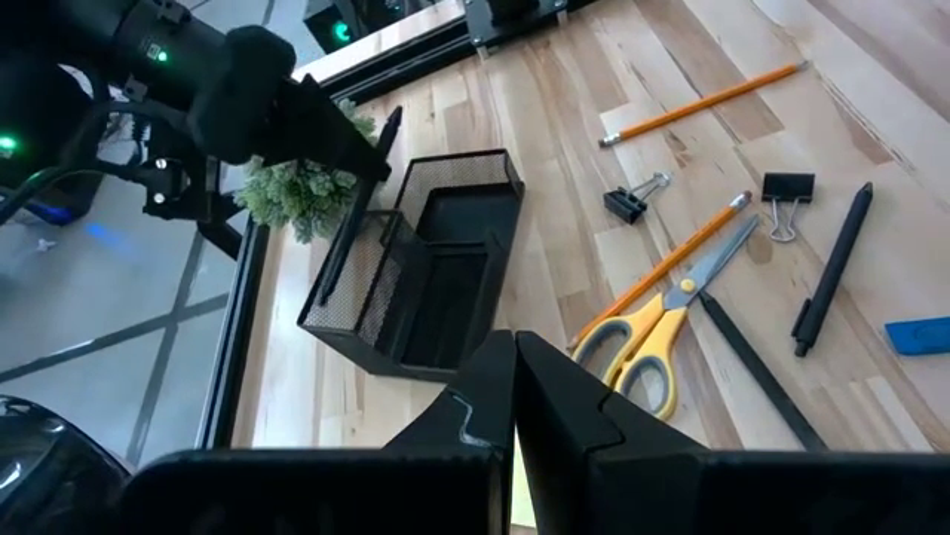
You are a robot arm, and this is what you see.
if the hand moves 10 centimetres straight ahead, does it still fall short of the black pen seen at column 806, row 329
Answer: Yes.
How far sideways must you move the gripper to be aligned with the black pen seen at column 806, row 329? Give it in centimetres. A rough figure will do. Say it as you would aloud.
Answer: Right: twenty centimetres.
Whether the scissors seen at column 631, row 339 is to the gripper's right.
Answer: Yes.
